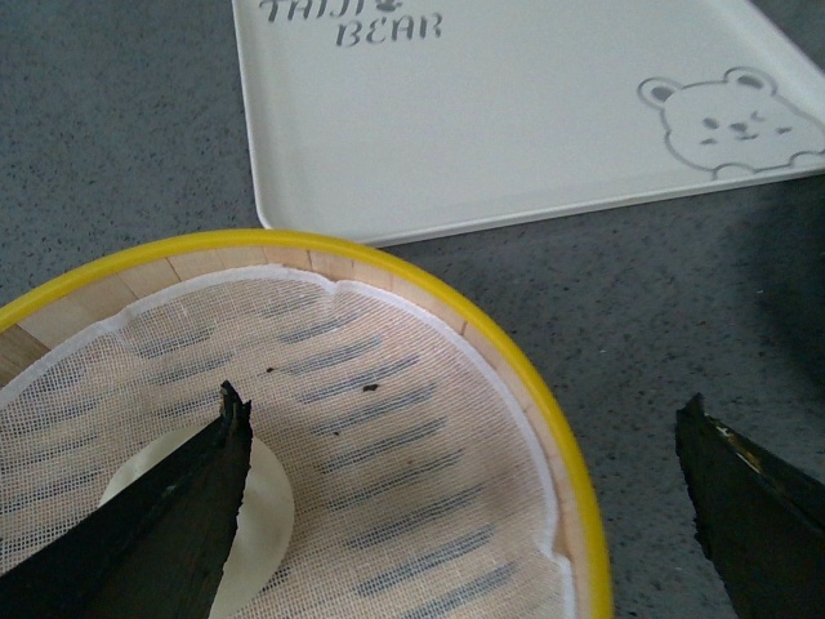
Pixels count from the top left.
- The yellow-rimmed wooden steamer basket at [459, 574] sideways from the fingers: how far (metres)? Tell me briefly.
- Just about 0.007 metres right.
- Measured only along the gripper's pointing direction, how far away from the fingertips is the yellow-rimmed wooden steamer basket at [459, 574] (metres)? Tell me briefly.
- That'd be 0.026 metres.
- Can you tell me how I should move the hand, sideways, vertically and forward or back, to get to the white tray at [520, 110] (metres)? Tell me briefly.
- Estimate: 0.060 metres right, 0.020 metres up and 0.270 metres forward.
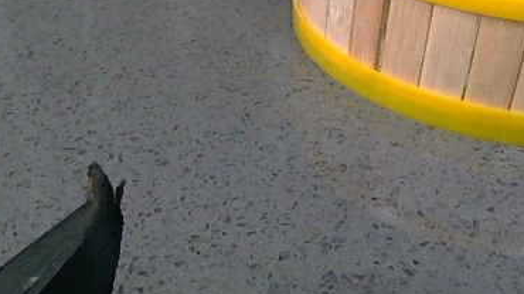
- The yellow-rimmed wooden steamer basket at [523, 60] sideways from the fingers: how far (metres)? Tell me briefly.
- Just about 0.071 metres right.
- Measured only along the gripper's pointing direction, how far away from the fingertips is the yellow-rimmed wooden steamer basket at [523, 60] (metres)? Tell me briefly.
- That'd be 0.104 metres.
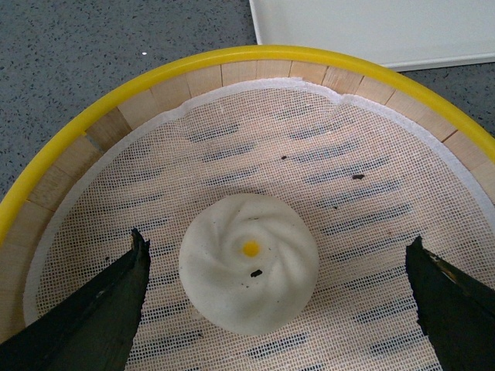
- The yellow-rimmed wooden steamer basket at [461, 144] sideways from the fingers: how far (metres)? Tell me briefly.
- Just about 0.088 metres right.
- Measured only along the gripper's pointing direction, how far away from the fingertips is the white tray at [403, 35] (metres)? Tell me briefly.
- That'd be 0.180 metres.
